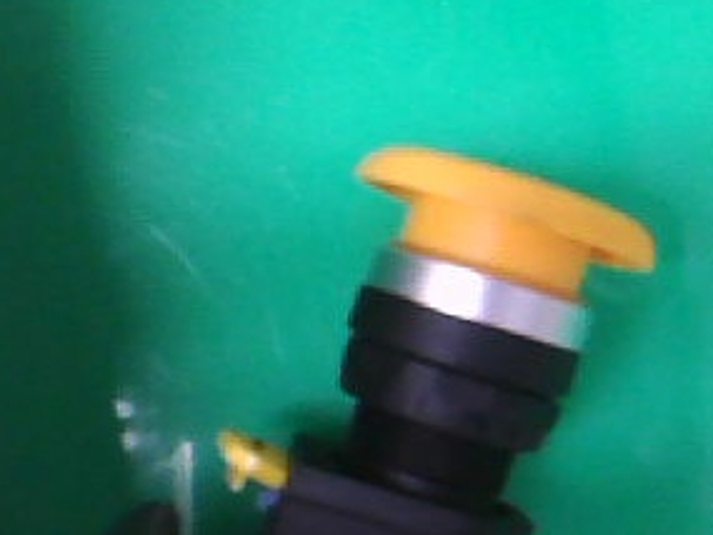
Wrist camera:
Query: distance camera the point at (539, 311)
A rough figure will do. Don't use digits.
Result: one hundred fifty millimetres
Query: In three-dimensional space, how far apart are the point at (143, 381) and the point at (113, 253)? A rough figure will do. Don't use digits.
Result: eighteen millimetres
Query: How much distance lies between the point at (211, 231) and the point at (181, 56), point to point? A rough figure will do. Don't use digits.
Result: twenty-six millimetres
Query: Tell me how far into the scene the point at (143, 381) sits, measured from the camera. A rough figure will do. Don't use digits.
Result: one hundred seventy-five millimetres
Query: Need depth of the point at (113, 253) from the camera. A rough figure will do. Don't use digits.
Result: one hundred seventy-six millimetres
Query: Camera distance of the point at (161, 486)? A rough figure will do. Don't use digits.
Result: one hundred seventy-two millimetres
Query: Say the depth of the point at (551, 41). A rough figure will do. Don't use digits.
Result: one hundred eighty-six millimetres
